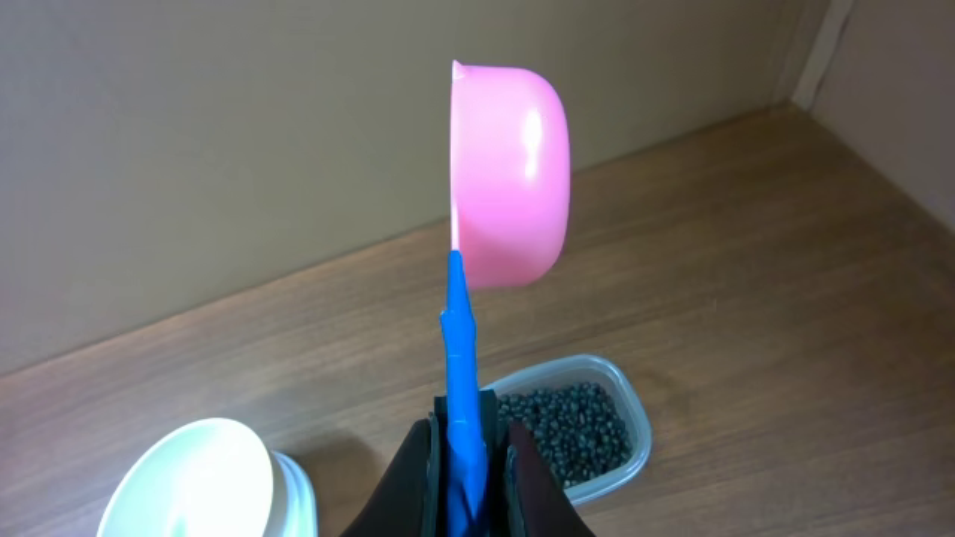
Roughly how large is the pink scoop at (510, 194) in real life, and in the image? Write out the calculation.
Real span ≈ 6.7 cm
Endpoints: (510, 67), (510, 285)
Span in the image = 285 - 67 = 218 px
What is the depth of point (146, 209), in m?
0.558
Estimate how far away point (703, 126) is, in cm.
68.5
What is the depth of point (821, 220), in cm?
56.7
